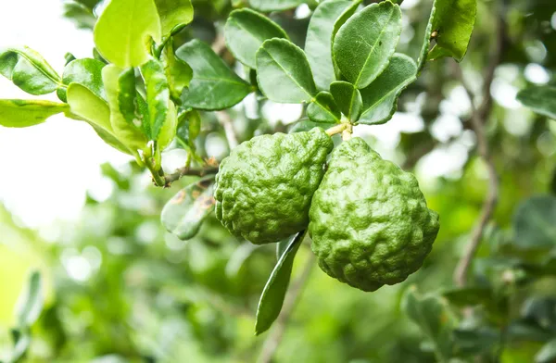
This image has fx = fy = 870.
1. Width across the bergamot fruit seen at (370,219), please.
about 66 mm
2. Tell me the distance from the camera to the green leaf seen at (277,286).
about 414 mm
3. What's the distance to the bergamot fruit seen at (370,219) from the camera position?
about 383 mm
